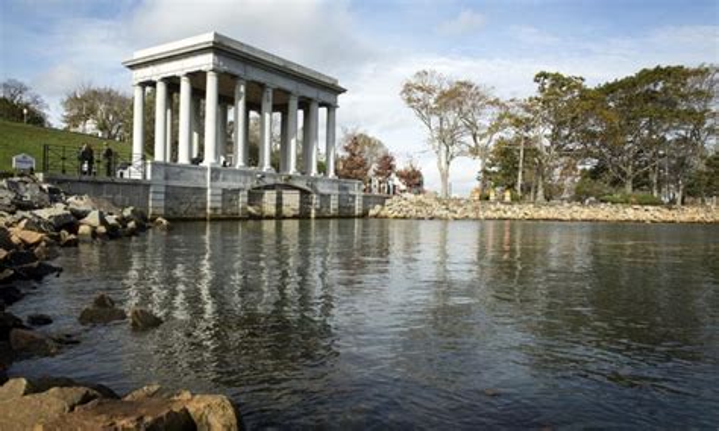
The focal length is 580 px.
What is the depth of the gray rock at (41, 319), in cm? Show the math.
Edges: (26, 320), (53, 320)
True span ≈ 38.2 cm
Span in the image = 53 - 26 = 27 px
Depth = focal length * true span / span in the image = 580 * 38.2 / 27 = 820.6 cm
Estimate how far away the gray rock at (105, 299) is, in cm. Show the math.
Edges: (91, 302), (115, 302)
True span ≈ 35.1 cm
Span in the image = 115 - 91 = 24 px
Depth = focal length * true span / span in the image = 580 * 35.1 / 24 = 848.2 cm
